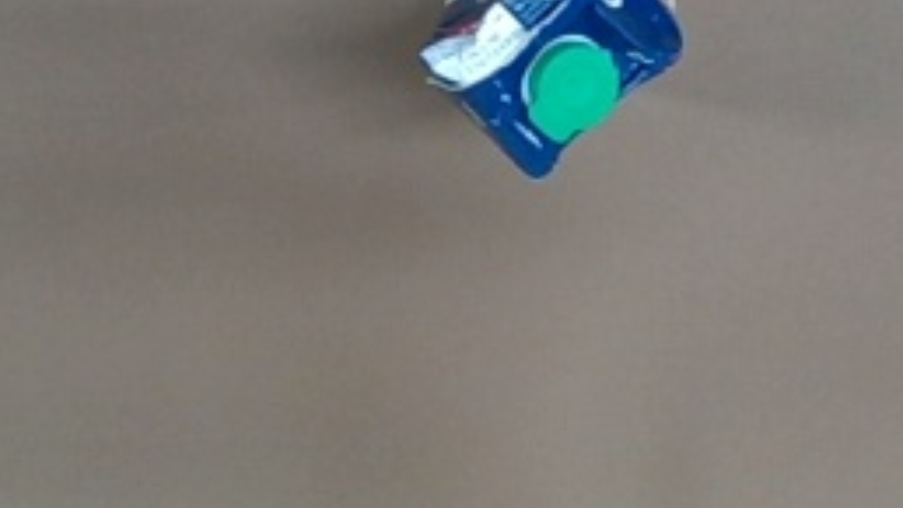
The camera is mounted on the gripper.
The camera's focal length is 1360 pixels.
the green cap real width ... 34 mm
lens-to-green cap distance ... 484 mm
